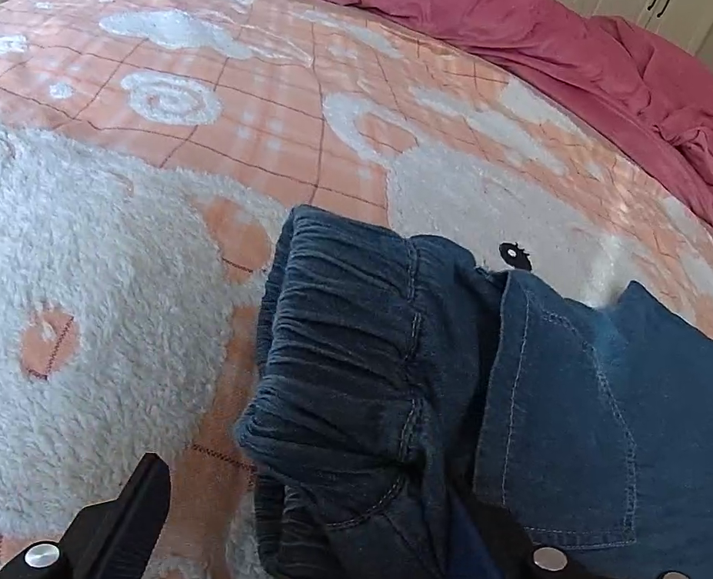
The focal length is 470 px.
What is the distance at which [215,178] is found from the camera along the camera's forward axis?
0.737 ft

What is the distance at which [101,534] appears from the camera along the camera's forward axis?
68mm

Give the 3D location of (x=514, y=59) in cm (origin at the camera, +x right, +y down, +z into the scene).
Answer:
(29.9, -42.7, 77.0)

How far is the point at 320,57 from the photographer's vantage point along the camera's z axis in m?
0.418

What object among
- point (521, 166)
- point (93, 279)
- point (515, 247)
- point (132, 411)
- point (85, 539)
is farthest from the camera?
point (521, 166)

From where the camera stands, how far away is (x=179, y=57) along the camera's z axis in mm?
316

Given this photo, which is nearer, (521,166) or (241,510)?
(241,510)

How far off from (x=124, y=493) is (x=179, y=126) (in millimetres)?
225

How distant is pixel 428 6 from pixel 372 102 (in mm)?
519

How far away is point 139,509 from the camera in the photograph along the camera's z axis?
0.265ft

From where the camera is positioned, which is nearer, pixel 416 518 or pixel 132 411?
pixel 416 518

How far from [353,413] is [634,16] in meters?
3.127

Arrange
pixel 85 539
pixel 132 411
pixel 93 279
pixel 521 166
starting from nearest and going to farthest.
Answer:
pixel 85 539 < pixel 132 411 < pixel 93 279 < pixel 521 166

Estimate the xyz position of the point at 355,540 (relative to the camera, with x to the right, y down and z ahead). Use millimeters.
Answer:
(1, 58, 100)

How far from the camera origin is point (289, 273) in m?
0.120

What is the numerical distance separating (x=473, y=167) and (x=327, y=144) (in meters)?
0.132

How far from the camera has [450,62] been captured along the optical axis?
569 millimetres

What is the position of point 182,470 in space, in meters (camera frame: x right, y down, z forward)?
(-0.052, 0.054, 0.128)

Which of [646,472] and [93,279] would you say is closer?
[93,279]

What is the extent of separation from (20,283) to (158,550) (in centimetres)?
10.7

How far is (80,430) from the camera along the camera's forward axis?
0.395 ft

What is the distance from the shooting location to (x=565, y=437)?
0.510ft

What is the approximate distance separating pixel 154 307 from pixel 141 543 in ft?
0.310
